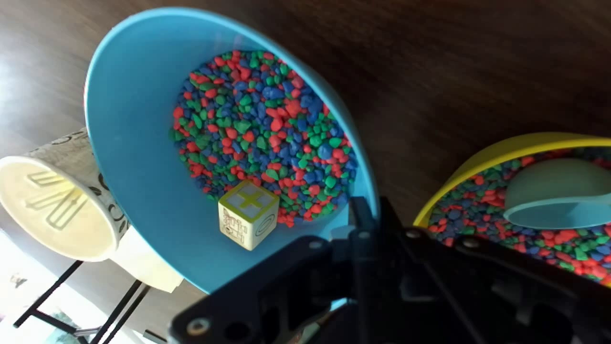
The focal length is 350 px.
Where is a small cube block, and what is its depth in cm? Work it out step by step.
Position in the image: (248, 214)
Edge pixels: (230, 238), (264, 189)
Apparent size = sqrt((264 - 230)**2 + (238 - 189)**2) = 60 px
True size ~ 4.2 cm
Distance from the camera = focal length * true size / apparent size = 350 * 4.2 / 60 = 24.5 cm
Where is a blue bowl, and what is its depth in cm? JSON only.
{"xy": [143, 129], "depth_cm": 23.0}
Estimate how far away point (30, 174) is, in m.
0.219
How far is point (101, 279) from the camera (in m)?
0.512
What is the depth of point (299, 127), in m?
0.220
